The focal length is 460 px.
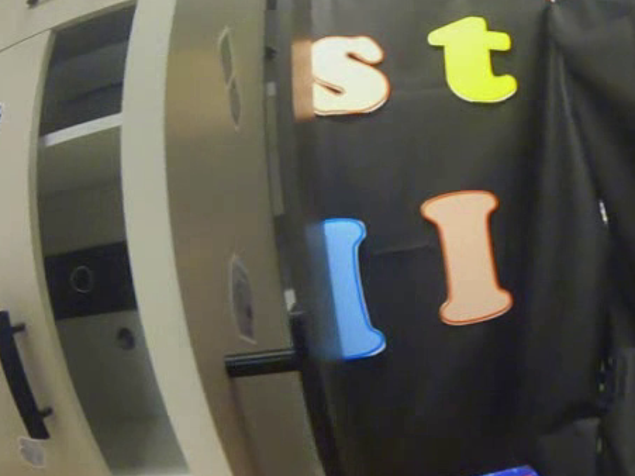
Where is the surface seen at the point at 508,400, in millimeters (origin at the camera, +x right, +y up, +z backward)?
(406, -401, -854)

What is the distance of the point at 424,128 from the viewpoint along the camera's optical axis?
2.953ft

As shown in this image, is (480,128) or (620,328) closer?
(620,328)

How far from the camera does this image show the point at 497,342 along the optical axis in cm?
86.1

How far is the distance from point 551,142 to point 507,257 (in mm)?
321

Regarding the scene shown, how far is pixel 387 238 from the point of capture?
864 millimetres

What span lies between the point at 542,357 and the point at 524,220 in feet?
1.123

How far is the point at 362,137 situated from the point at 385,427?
0.664 m

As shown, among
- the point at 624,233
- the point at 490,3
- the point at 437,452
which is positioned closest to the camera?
the point at 624,233

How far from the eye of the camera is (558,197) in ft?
2.867

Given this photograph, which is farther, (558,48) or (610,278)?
(558,48)

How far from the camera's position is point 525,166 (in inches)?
35.48

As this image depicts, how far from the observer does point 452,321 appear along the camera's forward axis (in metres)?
0.858

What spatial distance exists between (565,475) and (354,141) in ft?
3.120

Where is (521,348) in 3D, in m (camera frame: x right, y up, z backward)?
(0.432, -0.267, -0.865)

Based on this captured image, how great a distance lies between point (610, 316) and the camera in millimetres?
782

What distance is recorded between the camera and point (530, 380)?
0.849 meters

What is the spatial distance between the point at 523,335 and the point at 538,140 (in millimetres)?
506

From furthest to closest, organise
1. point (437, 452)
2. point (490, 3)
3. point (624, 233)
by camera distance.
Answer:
point (490, 3)
point (437, 452)
point (624, 233)

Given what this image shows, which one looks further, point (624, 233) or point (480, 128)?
point (480, 128)

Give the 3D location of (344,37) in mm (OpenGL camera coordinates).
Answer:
(28, 502, -912)

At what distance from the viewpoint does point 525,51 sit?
94.0cm

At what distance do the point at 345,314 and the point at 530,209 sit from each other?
1.558ft
